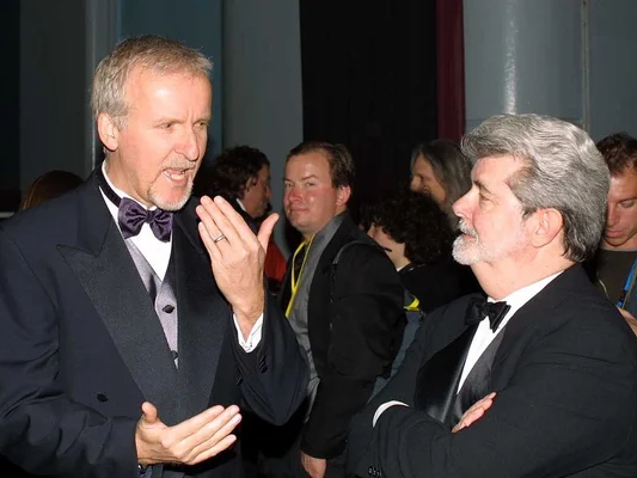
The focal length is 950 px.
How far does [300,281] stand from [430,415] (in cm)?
151

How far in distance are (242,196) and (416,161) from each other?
106 centimetres

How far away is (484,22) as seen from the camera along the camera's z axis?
5637 millimetres

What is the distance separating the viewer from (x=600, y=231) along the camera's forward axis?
2.43 metres

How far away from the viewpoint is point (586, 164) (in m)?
2.36

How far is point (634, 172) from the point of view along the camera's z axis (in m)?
3.72

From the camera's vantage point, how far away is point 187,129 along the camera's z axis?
231cm

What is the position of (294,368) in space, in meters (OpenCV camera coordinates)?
(-0.06, 0.33, 2.41)

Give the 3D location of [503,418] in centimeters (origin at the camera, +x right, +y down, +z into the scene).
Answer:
(41, 40, 211)

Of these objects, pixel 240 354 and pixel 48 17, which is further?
pixel 48 17

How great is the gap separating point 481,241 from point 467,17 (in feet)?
11.7

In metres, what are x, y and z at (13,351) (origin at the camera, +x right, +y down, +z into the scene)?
(-0.69, 0.25, 2.14)

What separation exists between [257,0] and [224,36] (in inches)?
16.0

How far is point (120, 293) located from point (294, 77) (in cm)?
521

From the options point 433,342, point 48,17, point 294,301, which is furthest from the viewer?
point 48,17

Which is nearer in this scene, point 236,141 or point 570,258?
point 570,258

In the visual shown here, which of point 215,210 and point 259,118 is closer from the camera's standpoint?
point 215,210

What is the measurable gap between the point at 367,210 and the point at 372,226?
0.15 metres

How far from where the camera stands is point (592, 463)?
7.10 feet

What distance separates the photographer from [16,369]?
214 cm

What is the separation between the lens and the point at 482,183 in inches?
95.9

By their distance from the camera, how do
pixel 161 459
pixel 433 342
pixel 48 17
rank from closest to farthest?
pixel 161 459 < pixel 433 342 < pixel 48 17

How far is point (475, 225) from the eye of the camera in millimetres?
2451
